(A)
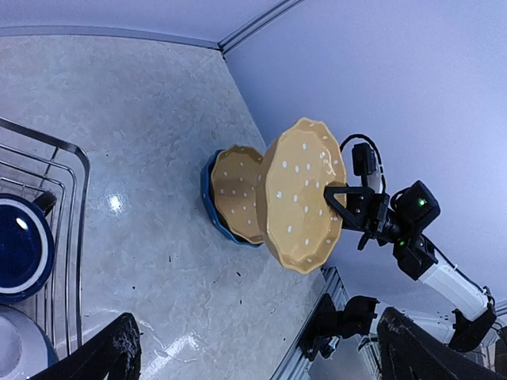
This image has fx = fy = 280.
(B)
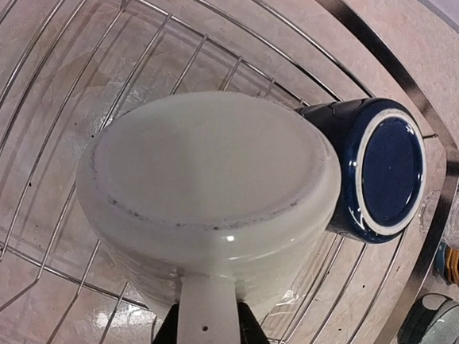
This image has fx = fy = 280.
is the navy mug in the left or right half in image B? right
